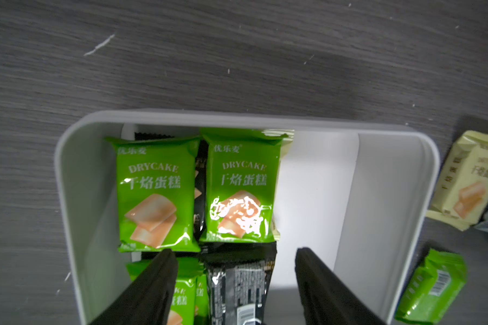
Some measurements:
Would rotating the camera to the right push the storage box at (358, 172) further from the centre of view? Answer: no
Moving sideways, through which edge could the storage box at (358, 172) leave the frame only after the longer trip: right or left? Answer: left
